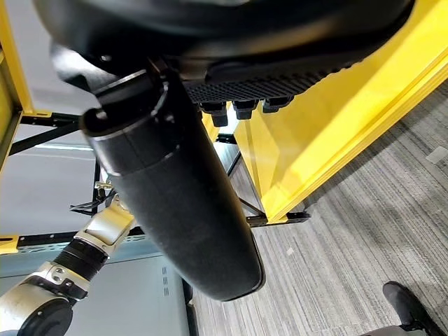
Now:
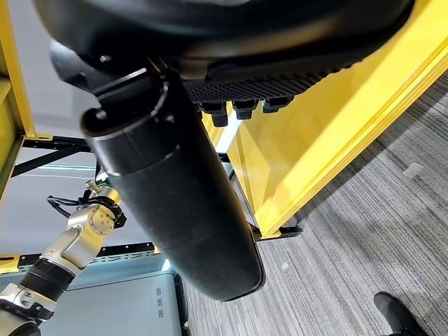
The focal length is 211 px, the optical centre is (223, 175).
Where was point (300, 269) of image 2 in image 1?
[306, 254]
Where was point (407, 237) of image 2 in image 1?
[424, 227]
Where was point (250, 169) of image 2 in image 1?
[258, 151]
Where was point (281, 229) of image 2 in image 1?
[288, 214]
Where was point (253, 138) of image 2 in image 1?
[262, 117]
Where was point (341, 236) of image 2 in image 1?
[351, 224]
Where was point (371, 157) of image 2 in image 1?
[391, 140]
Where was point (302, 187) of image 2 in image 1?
[315, 170]
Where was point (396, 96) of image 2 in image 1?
[431, 66]
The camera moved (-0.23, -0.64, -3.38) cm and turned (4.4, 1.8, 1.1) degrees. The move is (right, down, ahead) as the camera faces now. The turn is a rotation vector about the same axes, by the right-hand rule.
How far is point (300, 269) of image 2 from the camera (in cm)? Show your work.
In image 1: (306, 254)
Lens distortion: small
Without the rotation = (306, 254) rotated by (-4.4, -1.8, -1.1) degrees = (303, 270)
Disparity in x = 303 - 300 = 3 px, too small to triangulate
Estimated depth: about 85.3 cm
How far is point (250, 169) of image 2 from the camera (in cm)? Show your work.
In image 1: (258, 151)
Lens distortion: small
Without the rotation = (258, 151) rotated by (-4.4, -1.8, -1.1) degrees = (251, 167)
Disparity in y = 167 - 169 = -2 px, too small to triangulate
Estimated depth: about 68.7 cm
